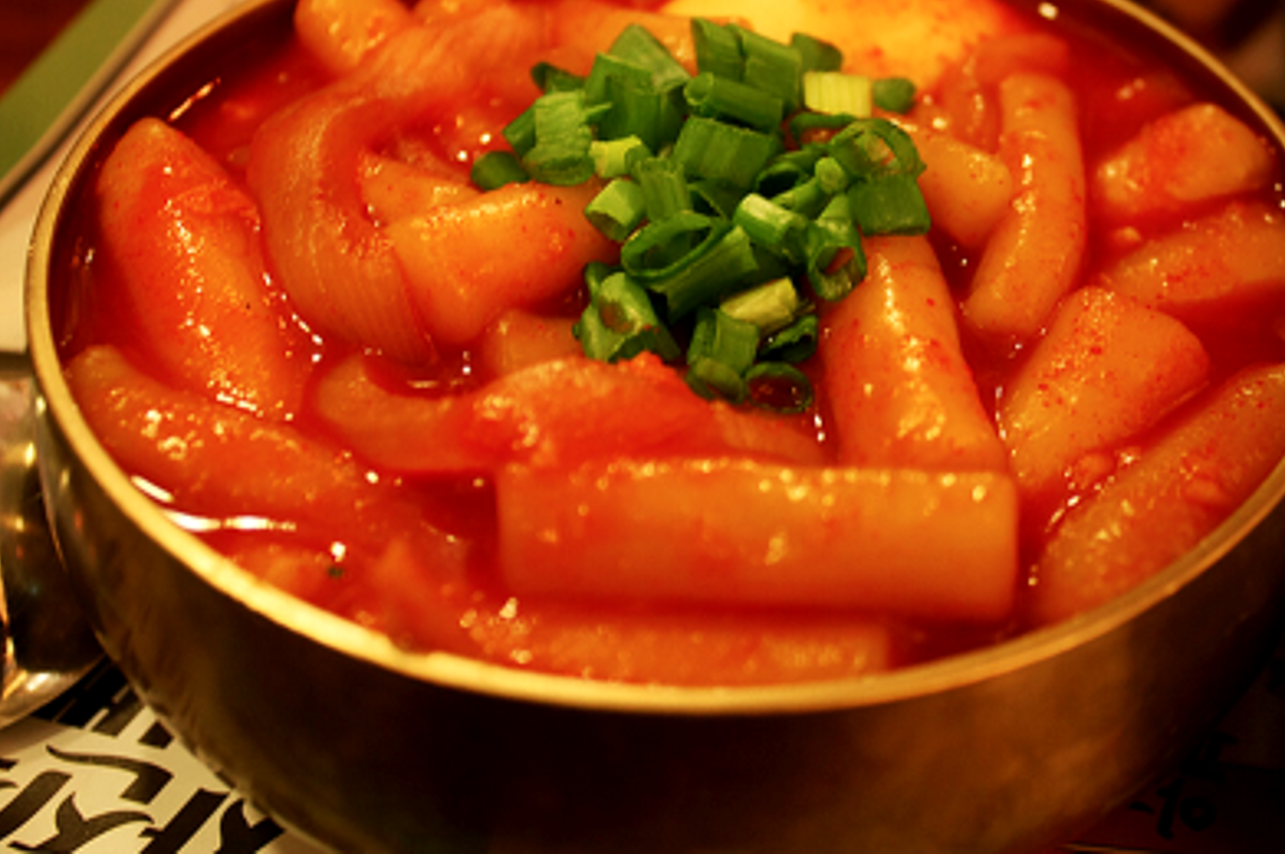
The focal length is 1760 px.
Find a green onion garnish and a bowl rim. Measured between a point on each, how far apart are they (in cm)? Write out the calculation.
Green onion garnish: pixel (721, 195), depth ~ 25.7 cm
Bowl rim: pixel (675, 697), depth ~ 18.9 cm
Difference in the image plane ~ 5.8 cm
Depth difference = 25.7 - 18.9 = 6.8 cm
Total distance = sqrt(difference in the image plane**2 + depth difference**2) = sqrt(5.8**2 + 6.8**2) = 8.9 cm
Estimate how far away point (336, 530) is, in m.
0.223
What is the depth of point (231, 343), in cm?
24.1
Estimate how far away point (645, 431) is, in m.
0.220
